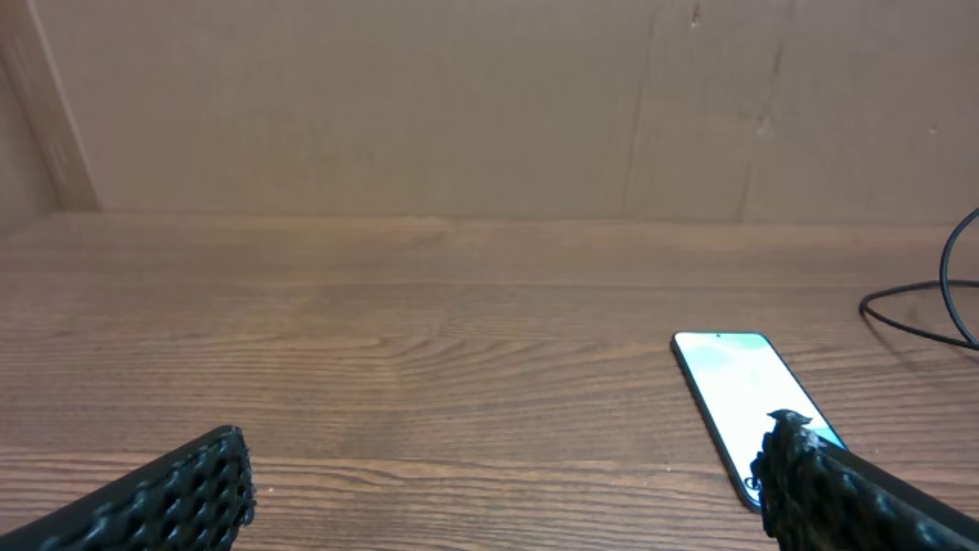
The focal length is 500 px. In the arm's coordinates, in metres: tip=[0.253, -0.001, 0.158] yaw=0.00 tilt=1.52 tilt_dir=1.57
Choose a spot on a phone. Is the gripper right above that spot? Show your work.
Phone: pixel (742, 381)
Where the gripper would land: below the picture
Error right in the picture ≈ 0.184 m
Error up in the picture ≈ 0.205 m
Picture right, in the arm's axes = (cos(yaw), sin(yaw)) = (cos(0.00), sin(0.00)) = (1.000, 0.000)
Picture up, in the arm's axes = (-sin(yaw), cos(yaw)) = (0.000, 1.000)
Move = error right × picture right + error up × picture up = 0.184 × (1.000, 0.000) + 0.205 × (0.000, 1.000) = (0.184, 0.205) m
Goal = tip + move = (0.253, -0.001) + (0.184, 0.205) = (0.437, 0.204) m
Distance to move = √(0.184² + 0.205²) = 0.275 m
Lined up (within 0.02 m)? 0.275 ≥ 0.02, so no
